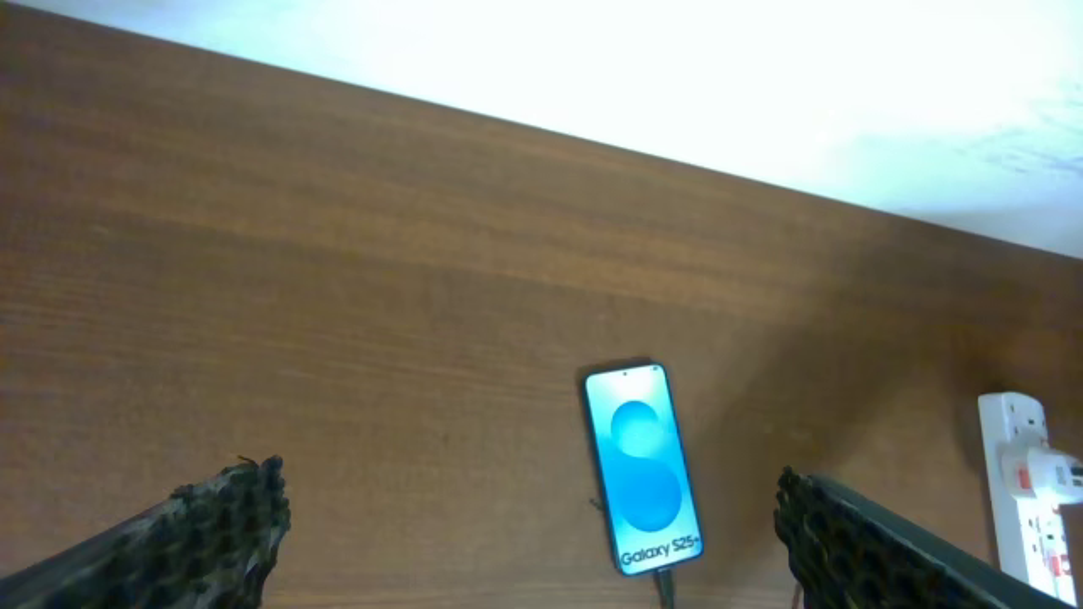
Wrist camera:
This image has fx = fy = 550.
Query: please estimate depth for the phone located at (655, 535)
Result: The depth is 43.3 cm.
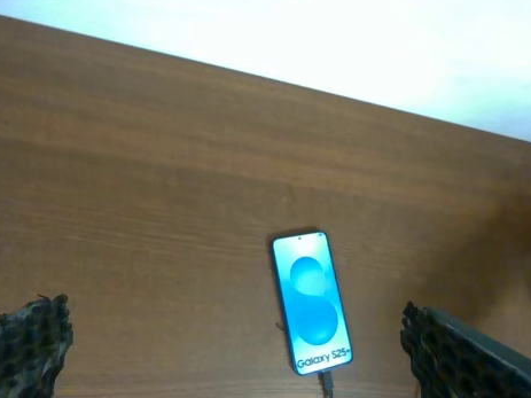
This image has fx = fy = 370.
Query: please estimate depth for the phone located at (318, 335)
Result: The depth is 43.6 cm.
